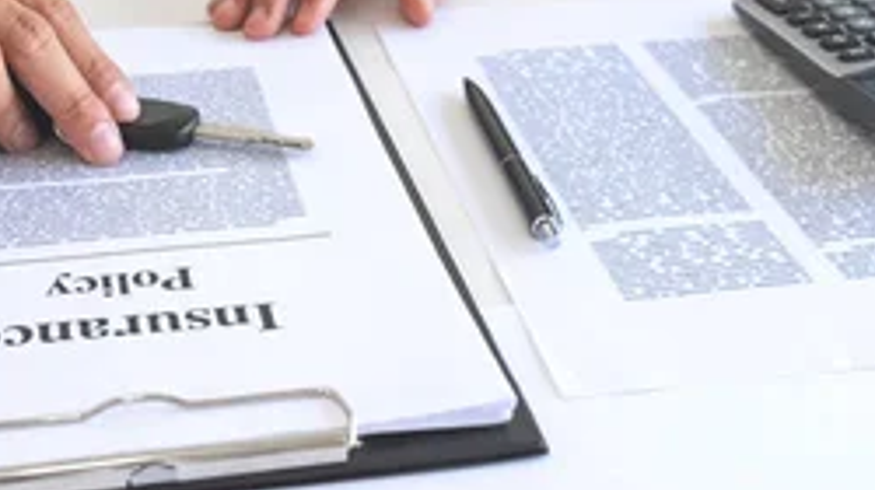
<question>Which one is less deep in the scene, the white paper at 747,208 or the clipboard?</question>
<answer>the clipboard</answer>
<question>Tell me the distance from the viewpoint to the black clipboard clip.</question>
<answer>~526 mm</answer>
